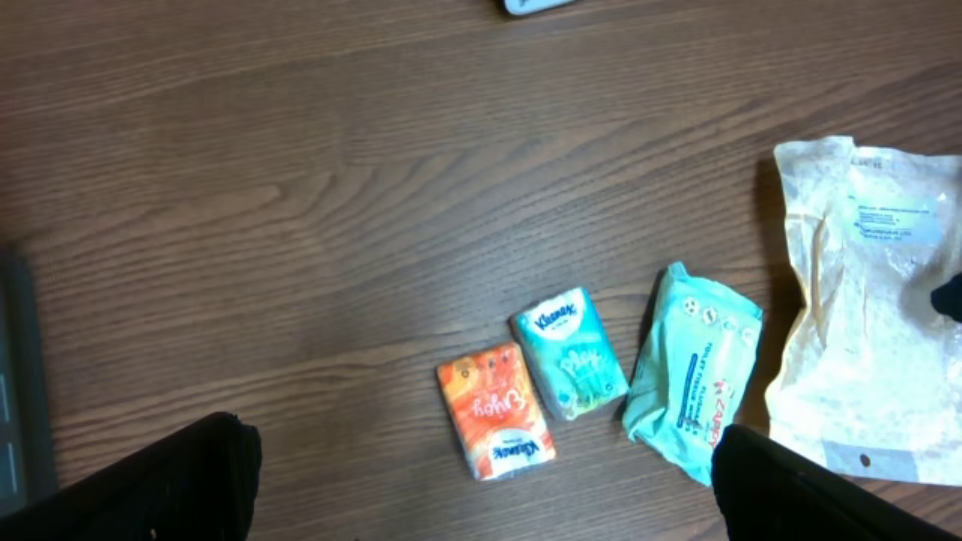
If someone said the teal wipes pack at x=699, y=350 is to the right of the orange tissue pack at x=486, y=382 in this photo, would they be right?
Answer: Yes.
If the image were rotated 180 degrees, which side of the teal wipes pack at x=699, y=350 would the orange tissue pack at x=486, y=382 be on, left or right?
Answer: Right.
